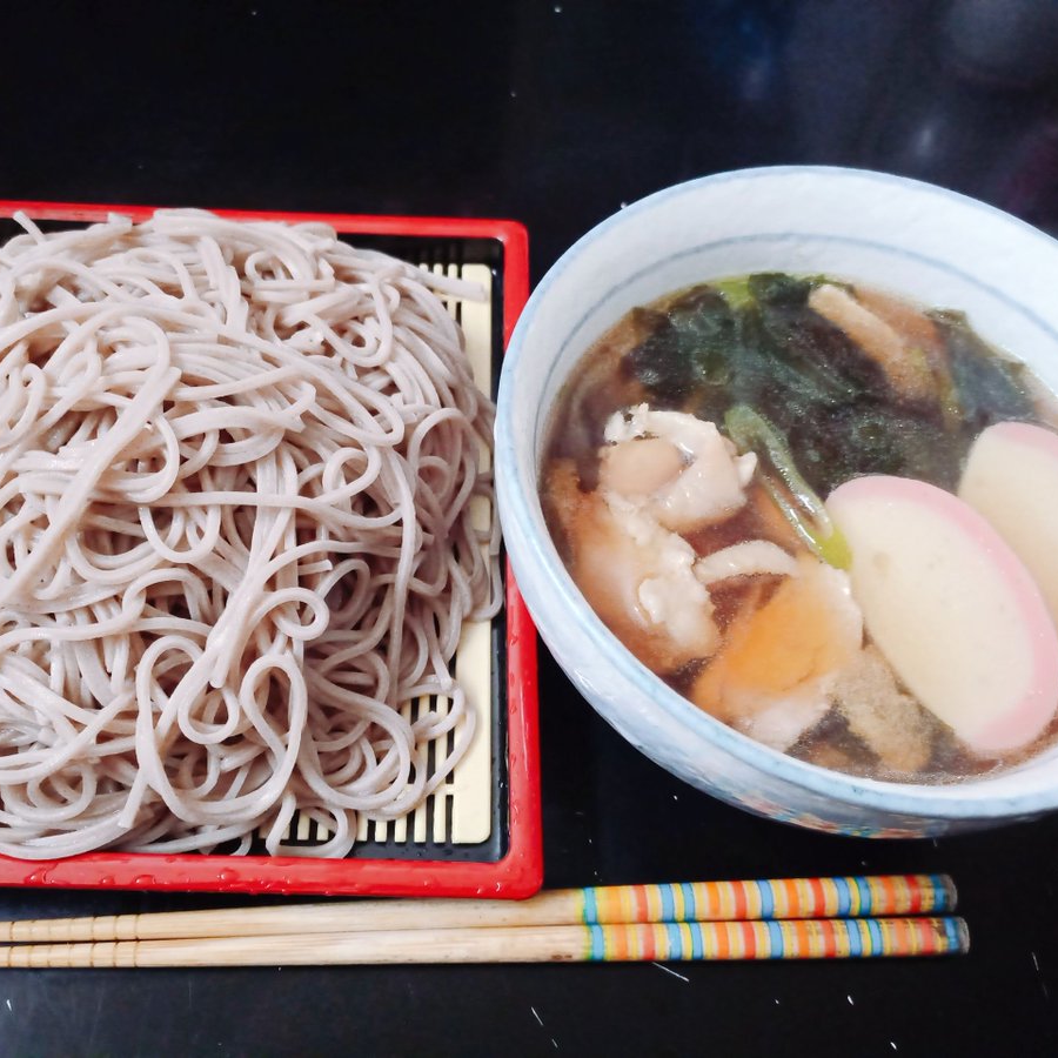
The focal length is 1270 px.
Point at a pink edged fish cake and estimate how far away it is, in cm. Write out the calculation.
Position in the image: (952, 611)
Edges: (864, 479), (1033, 738)
Apparent size = √((1033 − 864)² + (738 − 479)²) = 309 px
True size ≈ 5.9 cm
Distance = focal length × true size ÷ apparent size = 1270 × 5.9 ÷ 309 = 24.2 cm
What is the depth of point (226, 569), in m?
0.277
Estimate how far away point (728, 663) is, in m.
0.239
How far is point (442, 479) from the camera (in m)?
0.307
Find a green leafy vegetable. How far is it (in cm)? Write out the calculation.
Position in the image: (792, 484)
Edges: (735, 407), (844, 569)
Apparent size = √((844 − 735)² + (569 − 407)²) = 195 px
True size ≈ 4.0 cm
Distance = focal length × true size ÷ apparent size = 1270 × 4.0 ÷ 195 = 26.1 cm
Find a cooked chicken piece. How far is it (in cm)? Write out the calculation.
Position in the image: (635, 576)
Edges: (554, 468), (698, 656)
Apparent size = √((698 − 554)² + (656 − 468)²) = 237 px
True size ≈ 4.5 cm
Distance = focal length × true size ÷ apparent size = 1270 × 4.5 ÷ 237 = 24.1 cm
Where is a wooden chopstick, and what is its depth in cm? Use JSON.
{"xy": [496, 943], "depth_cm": 26.1}
